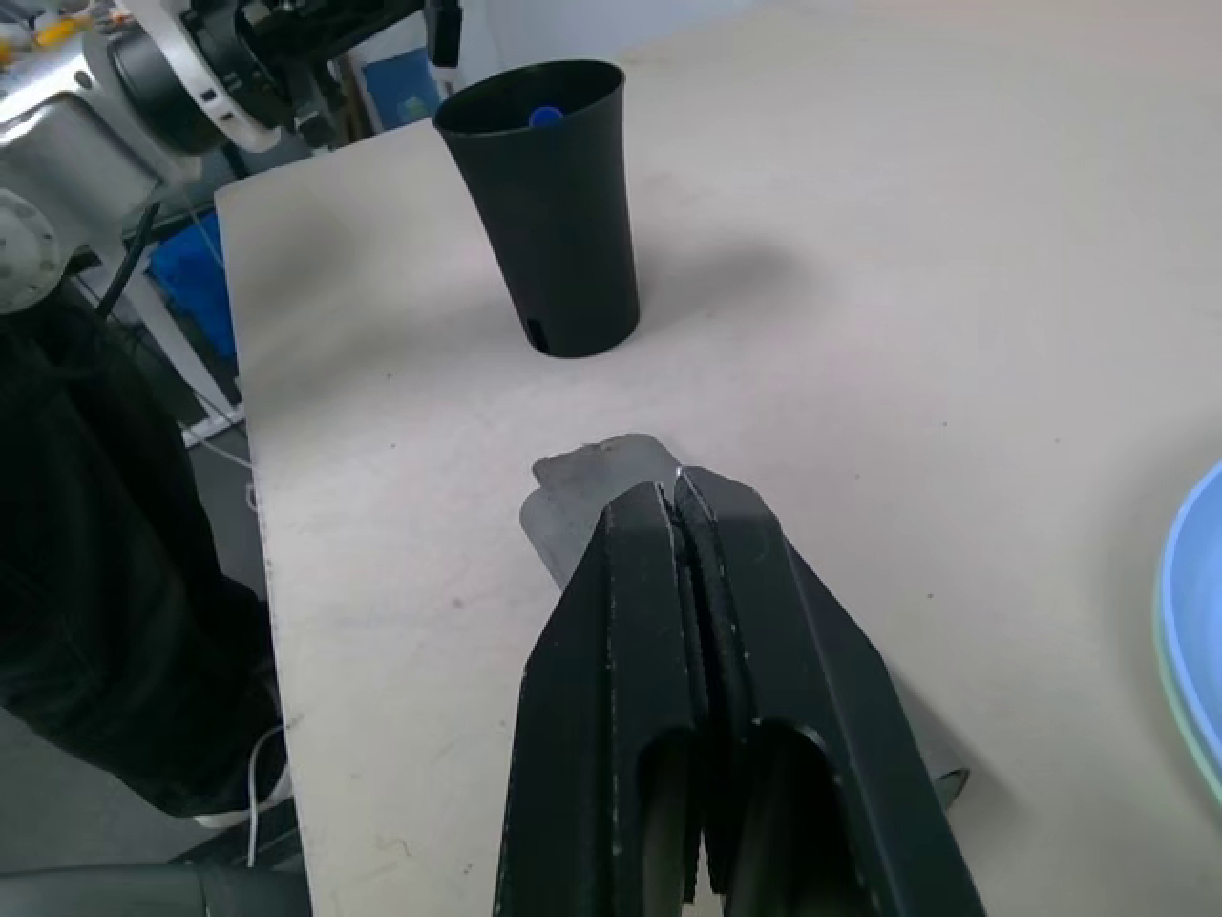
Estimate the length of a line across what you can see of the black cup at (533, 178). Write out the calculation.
Actual size ≈ 12.8 cm
Edges: (526, 67), (546, 351)
Size in pixels = √((546 - 526)² + (351 - 67)²) = 285 px
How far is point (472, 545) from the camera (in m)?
0.288
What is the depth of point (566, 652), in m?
0.066
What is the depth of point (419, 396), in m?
0.368
